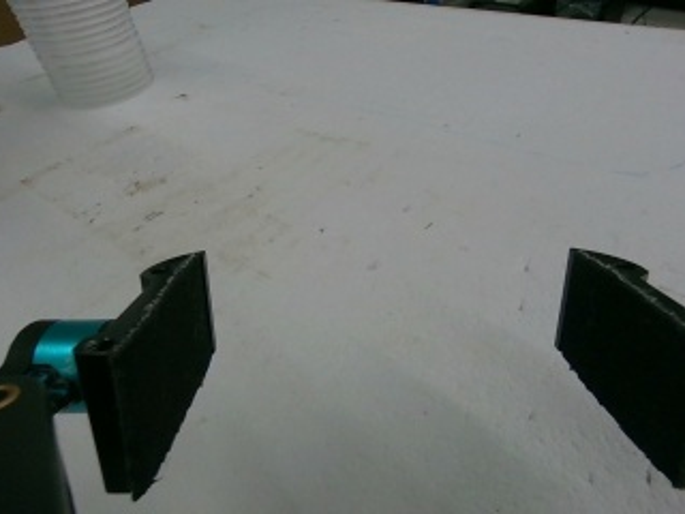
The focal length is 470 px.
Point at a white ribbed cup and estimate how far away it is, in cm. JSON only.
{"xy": [84, 48], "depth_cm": 30.4}
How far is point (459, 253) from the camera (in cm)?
17.9
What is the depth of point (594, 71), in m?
0.29
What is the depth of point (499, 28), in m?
0.36
